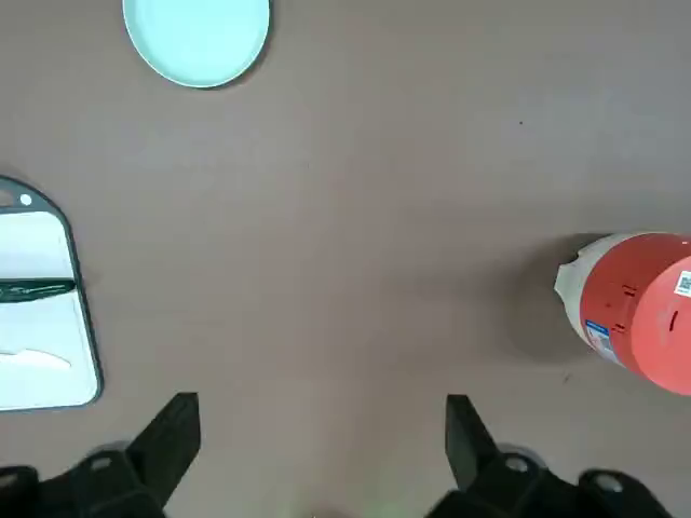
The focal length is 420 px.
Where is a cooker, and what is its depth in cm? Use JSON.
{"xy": [637, 313], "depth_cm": 44.8}
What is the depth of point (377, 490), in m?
0.698
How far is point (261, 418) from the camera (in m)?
0.671
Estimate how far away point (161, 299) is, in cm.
63.0
